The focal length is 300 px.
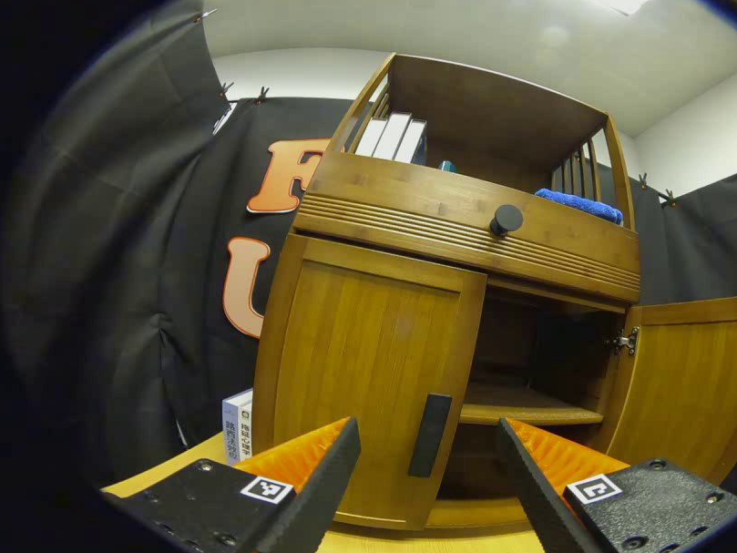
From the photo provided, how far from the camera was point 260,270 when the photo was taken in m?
0.82

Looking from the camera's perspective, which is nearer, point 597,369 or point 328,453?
point 328,453

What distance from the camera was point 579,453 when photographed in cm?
8.0

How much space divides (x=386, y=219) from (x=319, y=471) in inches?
13.26

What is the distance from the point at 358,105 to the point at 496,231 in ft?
1.24

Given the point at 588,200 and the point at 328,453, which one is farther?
the point at 588,200

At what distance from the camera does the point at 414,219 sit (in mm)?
376

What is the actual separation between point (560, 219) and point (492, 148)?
538 mm

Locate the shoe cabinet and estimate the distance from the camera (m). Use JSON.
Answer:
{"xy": [453, 248], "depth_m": 0.361}

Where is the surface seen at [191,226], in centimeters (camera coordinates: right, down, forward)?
(-60.9, -18.6, 84.3)

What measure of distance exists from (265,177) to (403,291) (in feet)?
2.40

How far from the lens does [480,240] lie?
1.186 feet

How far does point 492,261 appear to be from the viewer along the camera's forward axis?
1.159 ft

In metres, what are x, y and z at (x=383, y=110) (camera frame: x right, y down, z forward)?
(0.015, -0.495, 0.657)

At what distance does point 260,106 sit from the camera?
0.94 meters

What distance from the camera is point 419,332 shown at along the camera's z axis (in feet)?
1.15

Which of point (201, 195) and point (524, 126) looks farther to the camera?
point (201, 195)

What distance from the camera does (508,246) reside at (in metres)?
0.36
